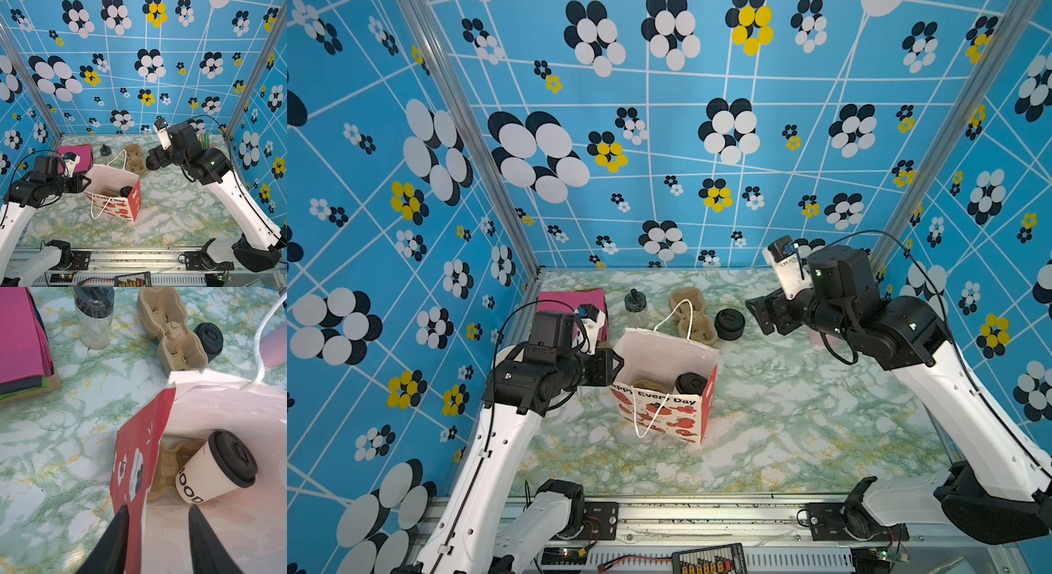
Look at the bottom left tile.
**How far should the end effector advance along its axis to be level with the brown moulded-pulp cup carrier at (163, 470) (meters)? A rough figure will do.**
about 0.18 m

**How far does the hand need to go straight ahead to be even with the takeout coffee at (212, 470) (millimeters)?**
about 115 mm

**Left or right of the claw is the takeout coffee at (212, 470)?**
right

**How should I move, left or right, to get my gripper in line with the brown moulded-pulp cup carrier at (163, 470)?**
right

